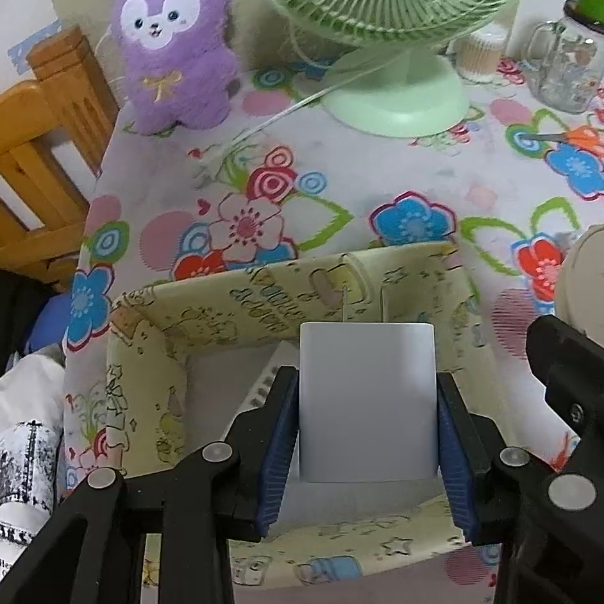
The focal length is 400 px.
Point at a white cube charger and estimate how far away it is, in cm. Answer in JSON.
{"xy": [366, 375], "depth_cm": 10.3}
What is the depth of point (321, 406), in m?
0.10
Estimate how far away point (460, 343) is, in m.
0.20
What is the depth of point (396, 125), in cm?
38.8
